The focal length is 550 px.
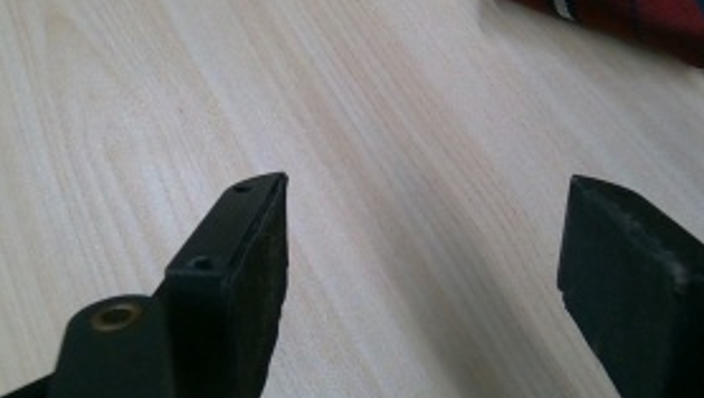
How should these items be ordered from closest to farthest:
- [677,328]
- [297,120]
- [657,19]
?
[677,328] → [657,19] → [297,120]

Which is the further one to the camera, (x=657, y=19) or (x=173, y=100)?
(x=173, y=100)

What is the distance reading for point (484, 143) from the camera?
154 mm

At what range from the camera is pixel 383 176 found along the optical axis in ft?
0.519

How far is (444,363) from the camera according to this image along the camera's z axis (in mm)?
146

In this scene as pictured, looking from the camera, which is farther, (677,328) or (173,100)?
(173,100)

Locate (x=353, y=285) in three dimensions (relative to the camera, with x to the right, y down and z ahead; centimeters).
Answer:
(0.1, 2.4, 15.4)

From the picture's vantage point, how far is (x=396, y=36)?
16.6 centimetres

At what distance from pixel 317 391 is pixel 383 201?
54 millimetres

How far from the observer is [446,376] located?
0.145 meters

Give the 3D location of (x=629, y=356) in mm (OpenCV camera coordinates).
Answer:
(40, 23, 78)

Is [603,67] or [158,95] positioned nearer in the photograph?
[603,67]

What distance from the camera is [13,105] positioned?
0.621 ft

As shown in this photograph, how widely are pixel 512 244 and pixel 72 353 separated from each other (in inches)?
4.44

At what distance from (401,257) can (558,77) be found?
6.8 cm

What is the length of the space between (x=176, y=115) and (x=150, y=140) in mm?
11

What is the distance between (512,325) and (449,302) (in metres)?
0.017

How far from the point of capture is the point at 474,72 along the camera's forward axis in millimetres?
158

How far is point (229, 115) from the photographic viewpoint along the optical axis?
17.2cm

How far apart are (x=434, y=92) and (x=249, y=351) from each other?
0.340 feet

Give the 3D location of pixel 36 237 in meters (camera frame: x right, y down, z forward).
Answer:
(-0.100, 0.012, 0.178)

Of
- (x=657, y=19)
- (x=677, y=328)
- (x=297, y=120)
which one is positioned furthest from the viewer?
(x=297, y=120)

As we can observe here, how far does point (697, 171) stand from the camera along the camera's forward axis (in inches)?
5.56
